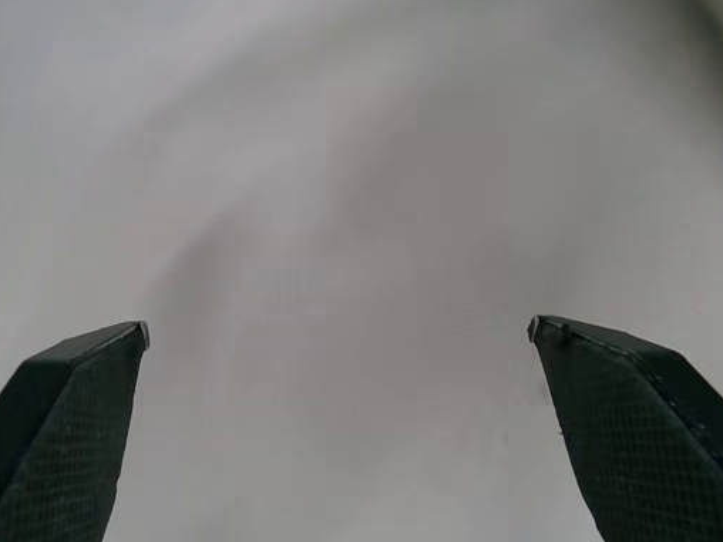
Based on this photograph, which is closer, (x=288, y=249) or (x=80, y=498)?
(x=80, y=498)

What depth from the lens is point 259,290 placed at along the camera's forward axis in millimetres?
149

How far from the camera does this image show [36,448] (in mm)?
59

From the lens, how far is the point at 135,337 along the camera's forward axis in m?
0.092

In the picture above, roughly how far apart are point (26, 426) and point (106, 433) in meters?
0.020

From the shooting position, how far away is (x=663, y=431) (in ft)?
0.223

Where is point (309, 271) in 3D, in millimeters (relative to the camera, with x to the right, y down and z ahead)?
(-15, 0, 156)

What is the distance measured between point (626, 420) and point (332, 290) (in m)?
0.090

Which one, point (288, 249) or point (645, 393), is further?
point (288, 249)

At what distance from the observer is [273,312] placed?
0.479ft

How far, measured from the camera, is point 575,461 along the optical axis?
0.298 ft

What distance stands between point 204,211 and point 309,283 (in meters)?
0.037

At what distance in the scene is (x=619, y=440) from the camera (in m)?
0.077

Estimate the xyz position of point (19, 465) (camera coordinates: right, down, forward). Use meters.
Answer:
(-0.036, 0.021, 0.056)

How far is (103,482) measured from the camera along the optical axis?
2.99 inches

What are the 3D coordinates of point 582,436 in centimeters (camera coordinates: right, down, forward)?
(3.4, 2.5, 8.8)

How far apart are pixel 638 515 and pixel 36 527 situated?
72 millimetres

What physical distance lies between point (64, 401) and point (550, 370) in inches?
3.07

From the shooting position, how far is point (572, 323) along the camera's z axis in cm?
9.8
